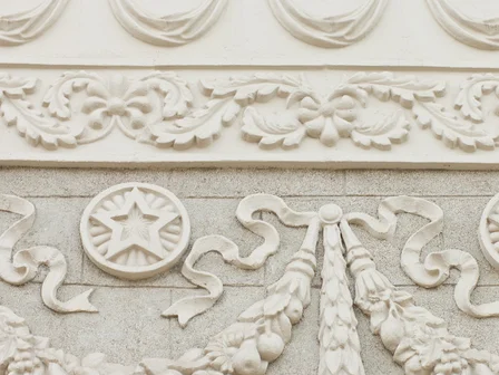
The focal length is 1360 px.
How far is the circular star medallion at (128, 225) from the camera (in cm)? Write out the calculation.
Edge pixels: (79, 230), (191, 230)
Real size ≈ 30.0 cm
Size in pixels = 191 − 79 = 112 px
Depth = focal length × real size / size in pixels = 1360 × 30.0 / 112 = 364.3 cm
